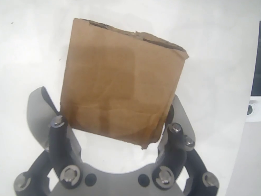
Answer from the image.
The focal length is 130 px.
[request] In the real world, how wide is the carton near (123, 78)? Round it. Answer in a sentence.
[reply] The width of the carton near (123, 78) is 3 inches.
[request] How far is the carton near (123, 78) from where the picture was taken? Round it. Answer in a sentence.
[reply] Measured from the camera, the carton near (123, 78) is 3 inches away.
